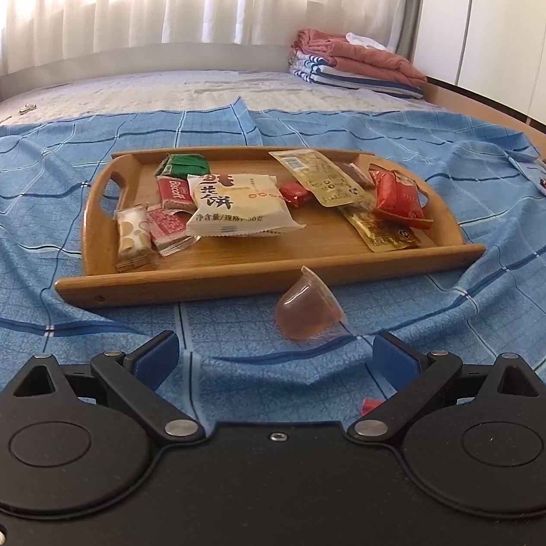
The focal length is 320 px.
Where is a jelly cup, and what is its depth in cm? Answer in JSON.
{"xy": [307, 308], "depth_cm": 19.2}
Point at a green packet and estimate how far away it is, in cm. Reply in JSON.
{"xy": [177, 166], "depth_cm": 33.6}
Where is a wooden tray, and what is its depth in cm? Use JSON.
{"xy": [221, 267], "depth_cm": 21.3}
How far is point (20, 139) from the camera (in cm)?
42.8
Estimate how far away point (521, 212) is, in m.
0.38
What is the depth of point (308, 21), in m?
1.32
